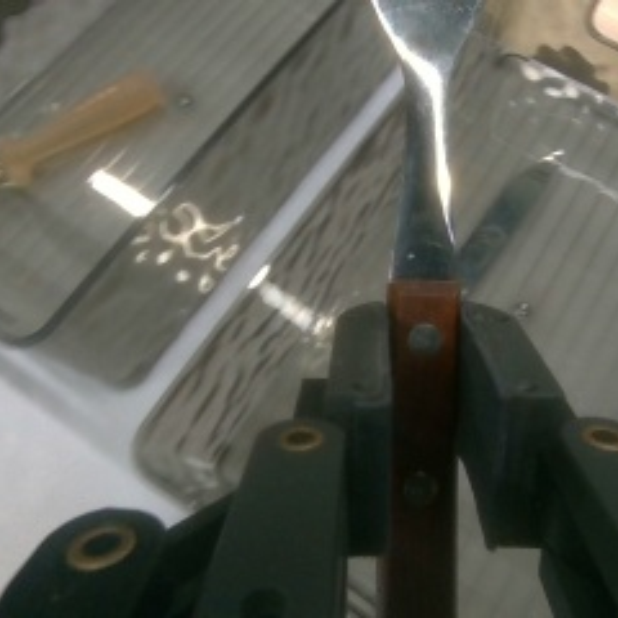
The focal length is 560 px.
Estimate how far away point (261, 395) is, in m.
0.23
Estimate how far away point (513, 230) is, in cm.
26.1
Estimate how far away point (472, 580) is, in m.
0.21
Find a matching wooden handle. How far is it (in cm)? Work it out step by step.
Location: (132, 96)
Opposite edges: (2, 166), (158, 88)
Span in pixels = √((158 - 2)² + (166 - 88)²) = 174 px
Actual span ≈ 8.2 cm
Depth = focal length · actual span / span in pixels = 560 · 8.2 / 174 = 26.4 cm
